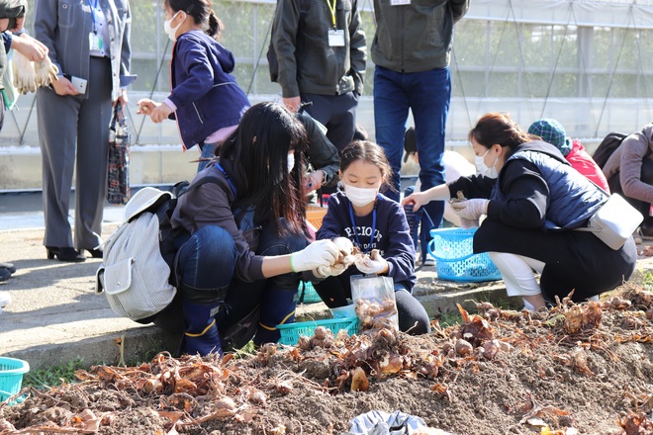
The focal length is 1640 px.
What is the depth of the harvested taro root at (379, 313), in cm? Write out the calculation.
Edges: (355, 311), (397, 311)
Physical size ≈ 17.0 cm
Apparent size = 397 - 355 = 42 px
Distance from the camera = focal length · physical size / apparent size = 1640 · 17.0 / 42 = 663.8 cm
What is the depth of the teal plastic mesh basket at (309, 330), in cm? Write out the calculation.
Edges: (279, 337), (359, 322)
Physical size ≈ 35.5 cm
Apparent size = √((359 - 279)² + (337 - 322)²) = 81 px
Distance from the camera = focal length · physical size / apparent size = 1640 · 35.5 / 81 = 718.8 cm
